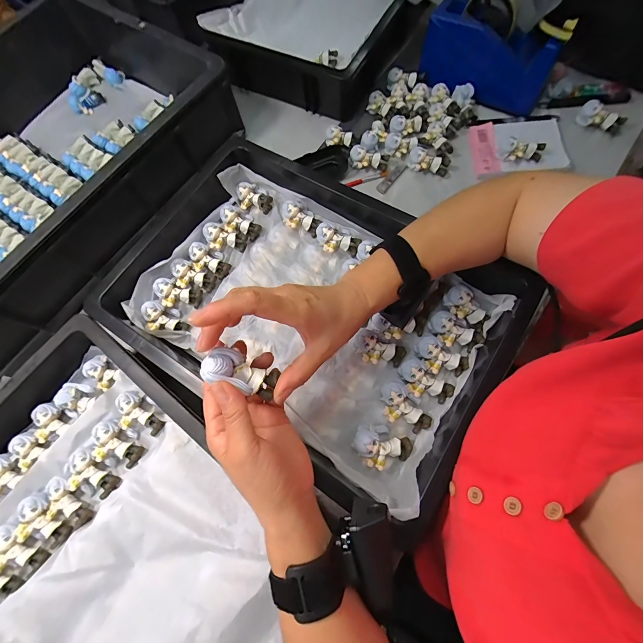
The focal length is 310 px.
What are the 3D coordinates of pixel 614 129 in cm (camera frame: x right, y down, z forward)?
(42.8, -28.0, 45.2)

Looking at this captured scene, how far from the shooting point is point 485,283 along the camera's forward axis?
367 millimetres

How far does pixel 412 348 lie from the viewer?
0.39 meters

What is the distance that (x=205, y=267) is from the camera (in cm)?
43.8

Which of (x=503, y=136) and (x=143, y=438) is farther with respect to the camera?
(x=503, y=136)

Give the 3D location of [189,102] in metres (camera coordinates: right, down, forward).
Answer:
(-0.186, -0.308, 0.436)

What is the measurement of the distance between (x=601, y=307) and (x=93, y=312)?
502 millimetres

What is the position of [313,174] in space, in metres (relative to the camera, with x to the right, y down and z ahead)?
(-0.010, -0.195, 0.411)

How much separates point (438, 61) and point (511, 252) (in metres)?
0.36

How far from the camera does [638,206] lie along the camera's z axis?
209 mm

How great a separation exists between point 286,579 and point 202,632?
0.15m

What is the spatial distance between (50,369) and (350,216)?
0.44 metres

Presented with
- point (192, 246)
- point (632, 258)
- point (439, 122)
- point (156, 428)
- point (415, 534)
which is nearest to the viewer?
point (632, 258)

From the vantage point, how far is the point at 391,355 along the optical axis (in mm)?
378

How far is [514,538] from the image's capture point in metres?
0.20

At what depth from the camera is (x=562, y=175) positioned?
277mm

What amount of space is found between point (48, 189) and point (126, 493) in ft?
1.66

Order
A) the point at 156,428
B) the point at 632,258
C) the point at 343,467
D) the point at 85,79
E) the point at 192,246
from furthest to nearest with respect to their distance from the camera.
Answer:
the point at 85,79 → the point at 192,246 → the point at 156,428 → the point at 343,467 → the point at 632,258

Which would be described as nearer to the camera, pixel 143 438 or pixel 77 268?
pixel 143 438

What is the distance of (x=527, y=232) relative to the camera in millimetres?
297

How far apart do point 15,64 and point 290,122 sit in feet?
1.55

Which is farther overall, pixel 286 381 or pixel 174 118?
pixel 174 118

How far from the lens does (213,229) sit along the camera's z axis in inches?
17.21
